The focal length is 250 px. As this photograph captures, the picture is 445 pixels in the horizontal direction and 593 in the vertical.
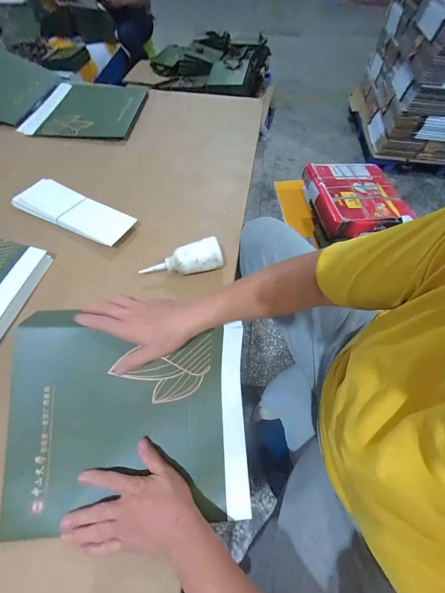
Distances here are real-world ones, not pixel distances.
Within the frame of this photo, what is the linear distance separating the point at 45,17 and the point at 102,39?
32.8 centimetres

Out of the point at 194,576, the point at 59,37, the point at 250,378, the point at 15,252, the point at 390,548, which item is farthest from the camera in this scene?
the point at 59,37

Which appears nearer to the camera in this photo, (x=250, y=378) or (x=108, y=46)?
(x=250, y=378)

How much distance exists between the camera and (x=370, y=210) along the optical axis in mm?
1205

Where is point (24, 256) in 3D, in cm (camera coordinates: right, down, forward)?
(-39.2, -7.9, 51.0)

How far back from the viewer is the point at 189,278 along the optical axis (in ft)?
1.705

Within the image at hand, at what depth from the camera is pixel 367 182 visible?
4.389 ft

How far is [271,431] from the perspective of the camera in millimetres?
583

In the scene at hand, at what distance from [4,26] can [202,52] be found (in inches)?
50.90

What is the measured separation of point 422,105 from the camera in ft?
4.603

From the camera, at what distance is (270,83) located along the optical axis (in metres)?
2.092

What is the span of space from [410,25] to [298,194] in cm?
112.6

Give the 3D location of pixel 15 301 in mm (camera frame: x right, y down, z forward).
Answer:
(-388, 9, 482)

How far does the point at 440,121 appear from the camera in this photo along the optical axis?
56.19 inches

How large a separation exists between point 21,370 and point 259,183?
5.283ft

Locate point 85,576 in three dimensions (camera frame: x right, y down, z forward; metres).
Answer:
(-0.180, 0.370, 0.335)

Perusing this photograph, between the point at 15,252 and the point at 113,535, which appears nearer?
the point at 113,535

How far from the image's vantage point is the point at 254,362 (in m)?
1.120

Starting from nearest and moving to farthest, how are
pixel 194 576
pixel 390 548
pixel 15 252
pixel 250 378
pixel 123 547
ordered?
pixel 390 548
pixel 194 576
pixel 123 547
pixel 15 252
pixel 250 378

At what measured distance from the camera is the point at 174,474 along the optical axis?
1.128 ft

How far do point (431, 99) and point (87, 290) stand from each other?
78.53 inches

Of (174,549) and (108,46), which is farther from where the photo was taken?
(108,46)

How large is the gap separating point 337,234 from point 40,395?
122.7cm
